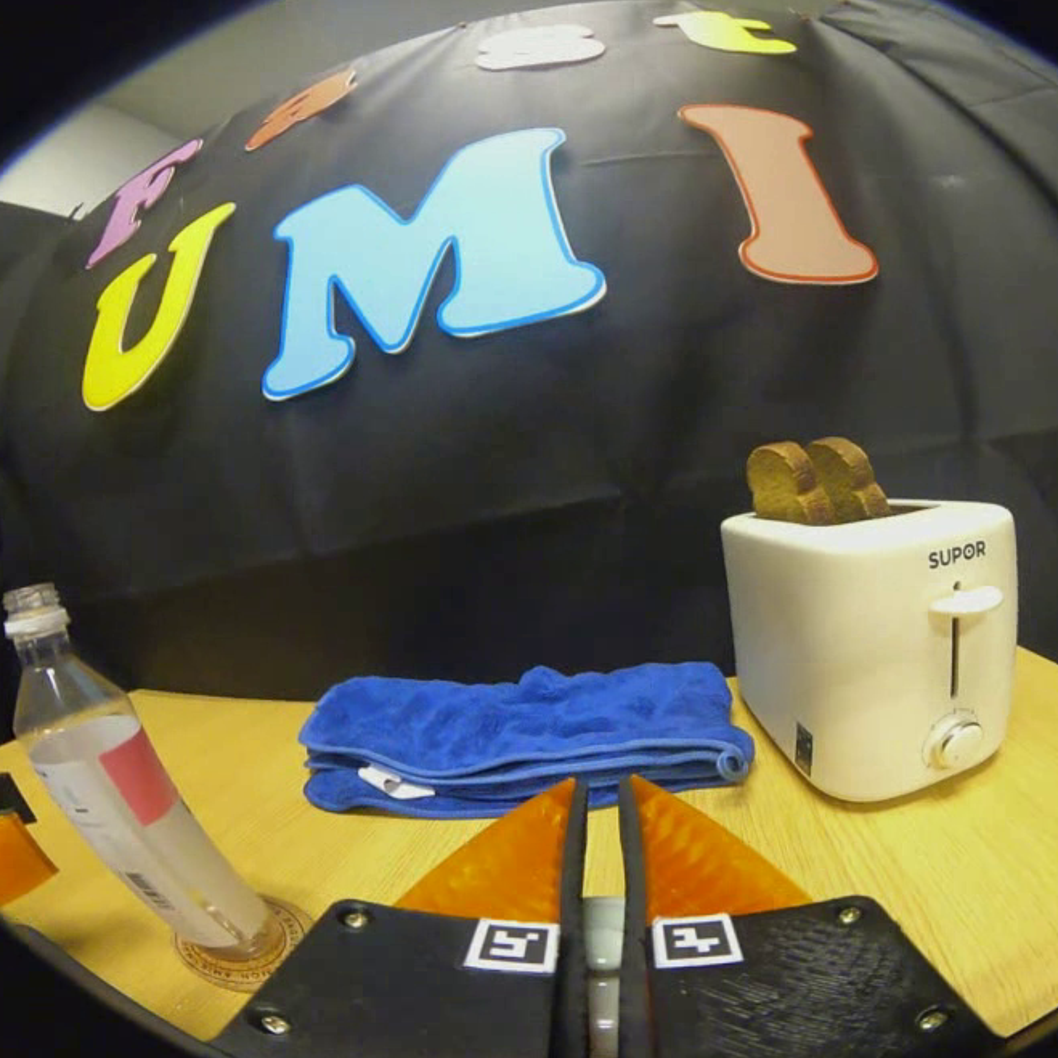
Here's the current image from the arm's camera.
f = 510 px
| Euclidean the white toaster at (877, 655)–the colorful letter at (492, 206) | 54 centimeters. |
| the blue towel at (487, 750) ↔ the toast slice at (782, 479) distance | 27 centimeters. |
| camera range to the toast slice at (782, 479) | 30 centimeters. |
